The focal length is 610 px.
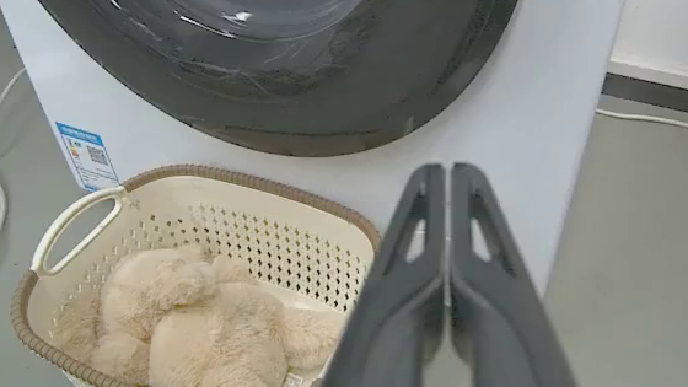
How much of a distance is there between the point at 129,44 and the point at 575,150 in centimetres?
39.6

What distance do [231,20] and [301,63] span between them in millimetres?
102

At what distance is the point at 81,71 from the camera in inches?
26.79

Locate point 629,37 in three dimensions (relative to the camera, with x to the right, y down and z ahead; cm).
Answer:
(46.0, -25.2, 91.2)

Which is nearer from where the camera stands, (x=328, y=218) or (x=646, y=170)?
(x=328, y=218)

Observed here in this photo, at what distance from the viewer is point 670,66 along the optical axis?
913mm

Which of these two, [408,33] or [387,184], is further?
[387,184]

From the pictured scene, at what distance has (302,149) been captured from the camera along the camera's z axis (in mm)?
536

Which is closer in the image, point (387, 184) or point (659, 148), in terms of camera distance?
point (387, 184)

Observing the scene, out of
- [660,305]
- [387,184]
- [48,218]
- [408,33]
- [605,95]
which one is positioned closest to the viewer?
[408,33]

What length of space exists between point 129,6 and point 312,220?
0.865 ft

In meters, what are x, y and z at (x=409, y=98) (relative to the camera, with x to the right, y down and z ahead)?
(0.049, -0.071, 0.445)

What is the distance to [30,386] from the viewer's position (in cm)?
67.8

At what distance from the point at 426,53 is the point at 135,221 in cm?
40.0

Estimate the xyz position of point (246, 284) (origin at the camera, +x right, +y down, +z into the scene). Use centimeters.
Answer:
(-9.5, 8.9, 63.6)

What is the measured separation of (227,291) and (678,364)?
1.593 ft

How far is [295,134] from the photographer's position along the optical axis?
20.74 inches

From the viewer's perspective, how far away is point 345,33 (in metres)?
0.462

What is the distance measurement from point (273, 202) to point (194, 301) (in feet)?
0.425

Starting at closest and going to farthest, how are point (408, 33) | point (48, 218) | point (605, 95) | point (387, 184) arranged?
1. point (408, 33)
2. point (387, 184)
3. point (48, 218)
4. point (605, 95)

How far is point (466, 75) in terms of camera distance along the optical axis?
40.6 cm

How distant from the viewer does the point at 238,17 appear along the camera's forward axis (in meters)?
0.551

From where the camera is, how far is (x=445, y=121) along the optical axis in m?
0.500
